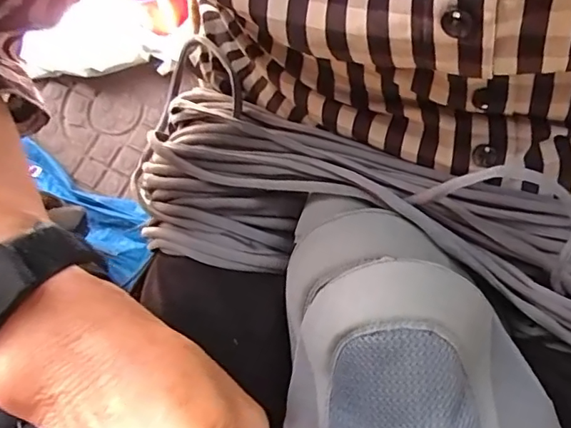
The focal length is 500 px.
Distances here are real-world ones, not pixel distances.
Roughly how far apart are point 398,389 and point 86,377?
0.121 m

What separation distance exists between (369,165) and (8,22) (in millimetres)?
187

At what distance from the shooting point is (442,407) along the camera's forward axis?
0.664 ft

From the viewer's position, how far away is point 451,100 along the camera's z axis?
0.221m

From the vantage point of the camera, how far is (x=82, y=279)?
21.5 cm

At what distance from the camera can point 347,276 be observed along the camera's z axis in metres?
0.225

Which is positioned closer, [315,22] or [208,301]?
[315,22]

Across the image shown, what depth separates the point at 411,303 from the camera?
0.204 metres

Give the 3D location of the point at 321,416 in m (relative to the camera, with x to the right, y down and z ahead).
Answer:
(0.018, 0.096, 0.237)

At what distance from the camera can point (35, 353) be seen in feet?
0.665

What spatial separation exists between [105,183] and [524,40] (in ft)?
2.377

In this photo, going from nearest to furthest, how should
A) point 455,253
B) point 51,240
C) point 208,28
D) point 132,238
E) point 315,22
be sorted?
point 315,22 → point 51,240 → point 455,253 → point 208,28 → point 132,238

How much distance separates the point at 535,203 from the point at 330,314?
121mm

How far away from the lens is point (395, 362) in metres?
0.205

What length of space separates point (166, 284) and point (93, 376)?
0.363 feet

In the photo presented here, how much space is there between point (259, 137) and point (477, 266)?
13.4 centimetres

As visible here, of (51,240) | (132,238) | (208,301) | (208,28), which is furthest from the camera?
(132,238)

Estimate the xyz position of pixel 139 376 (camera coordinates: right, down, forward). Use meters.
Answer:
(-0.051, 0.060, 0.195)

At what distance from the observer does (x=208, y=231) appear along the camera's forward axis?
0.298 meters

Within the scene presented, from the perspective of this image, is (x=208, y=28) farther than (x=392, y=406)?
Yes

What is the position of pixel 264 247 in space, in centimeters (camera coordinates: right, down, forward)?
(-1.0, 1.9, 29.1)

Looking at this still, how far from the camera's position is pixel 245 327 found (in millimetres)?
281

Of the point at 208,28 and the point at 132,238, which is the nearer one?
the point at 208,28
